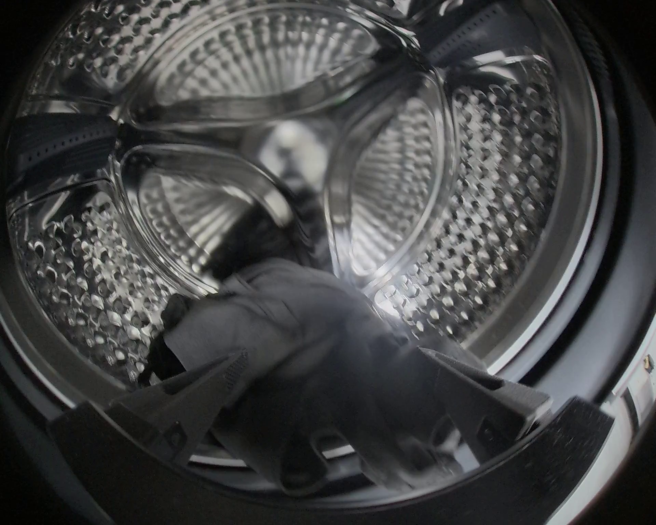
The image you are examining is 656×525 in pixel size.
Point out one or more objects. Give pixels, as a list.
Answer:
- drum [506, 171]
- dark garment [287, 307]

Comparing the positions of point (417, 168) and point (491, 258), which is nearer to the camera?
point (491, 258)

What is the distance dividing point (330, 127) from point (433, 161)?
0.616 ft

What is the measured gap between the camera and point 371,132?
182mm

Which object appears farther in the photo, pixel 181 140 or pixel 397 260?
pixel 397 260

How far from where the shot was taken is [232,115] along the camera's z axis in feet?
0.46

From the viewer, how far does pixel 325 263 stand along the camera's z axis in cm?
25.4

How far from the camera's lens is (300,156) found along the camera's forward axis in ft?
0.58

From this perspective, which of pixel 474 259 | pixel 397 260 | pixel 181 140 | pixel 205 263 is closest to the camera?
pixel 181 140

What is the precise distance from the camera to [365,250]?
293 millimetres

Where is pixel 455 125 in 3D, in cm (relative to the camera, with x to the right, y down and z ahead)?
(18.7, -20.0, 18.3)

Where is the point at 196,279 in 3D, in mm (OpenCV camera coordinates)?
(-207, 27, 241)

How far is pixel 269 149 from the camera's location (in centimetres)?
16.8

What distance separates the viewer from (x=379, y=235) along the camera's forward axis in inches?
11.68

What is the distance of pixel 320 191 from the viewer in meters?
0.20

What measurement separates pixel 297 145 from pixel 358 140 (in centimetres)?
7.2

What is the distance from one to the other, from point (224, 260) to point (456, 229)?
35.6 centimetres
